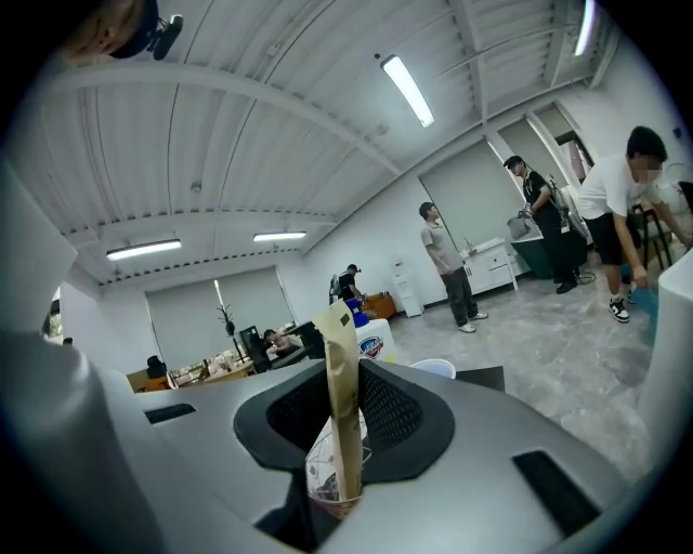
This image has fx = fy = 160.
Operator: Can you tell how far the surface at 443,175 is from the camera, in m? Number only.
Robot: 2.56
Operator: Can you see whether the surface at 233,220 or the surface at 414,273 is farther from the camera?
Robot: surface at 414,273
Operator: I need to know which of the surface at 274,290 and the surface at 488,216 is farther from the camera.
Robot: surface at 274,290
